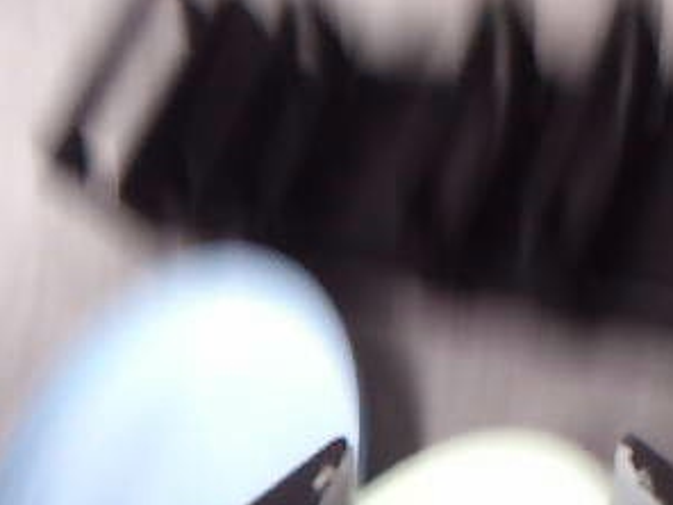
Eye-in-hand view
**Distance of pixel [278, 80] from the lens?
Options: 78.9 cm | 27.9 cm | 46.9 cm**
46.9 cm

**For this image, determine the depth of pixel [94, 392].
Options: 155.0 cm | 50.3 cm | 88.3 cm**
50.3 cm

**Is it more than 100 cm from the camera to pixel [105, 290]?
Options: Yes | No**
No

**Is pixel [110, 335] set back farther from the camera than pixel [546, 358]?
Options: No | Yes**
Yes

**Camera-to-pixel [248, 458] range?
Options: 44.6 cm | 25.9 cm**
44.6 cm

